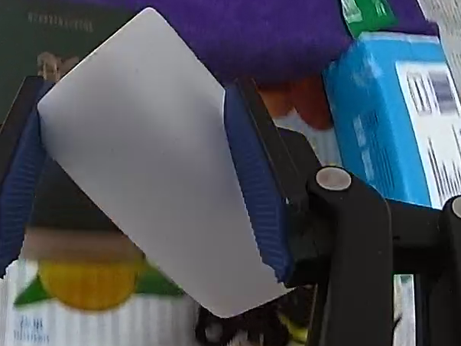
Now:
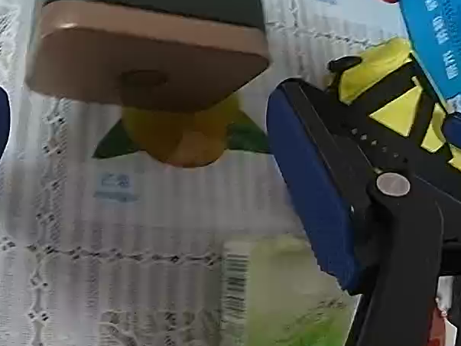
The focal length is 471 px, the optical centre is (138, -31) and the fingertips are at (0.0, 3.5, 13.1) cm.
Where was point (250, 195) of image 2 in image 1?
[152, 334]
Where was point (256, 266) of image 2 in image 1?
out of view
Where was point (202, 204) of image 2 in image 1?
[107, 342]
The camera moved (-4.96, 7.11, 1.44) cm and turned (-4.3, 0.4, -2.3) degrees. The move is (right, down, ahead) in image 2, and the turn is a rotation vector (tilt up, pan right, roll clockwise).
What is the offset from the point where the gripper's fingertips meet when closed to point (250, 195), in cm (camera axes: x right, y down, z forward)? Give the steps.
In image 1: (152, 334)
Lens distortion: too large to triangulate
Depth ~ 18.5 cm
Right of the camera ~ 4.9 cm
Down from the camera ~ 9.9 cm
From the fingertips = (right, down, depth) - fingertips = (4.9, 9.9, 18.5) - (0.0, 3.5, 13.1) = (4.9, 6.4, 5.4) cm
Would closing now pinch that exact spot? no
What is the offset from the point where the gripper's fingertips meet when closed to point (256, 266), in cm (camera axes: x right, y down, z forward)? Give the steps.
In image 1: out of view, so can't triangulate
Depth ~ 14.1 cm
Right of the camera ~ 4.2 cm
Down from the camera ~ 10.6 cm
From the fingertips = (right, down, depth) - fingertips = (4.2, 10.6, 14.1) - (0.0, 3.5, 13.1) = (4.2, 7.1, 1.0) cm
Would closing now pinch that exact spot? no
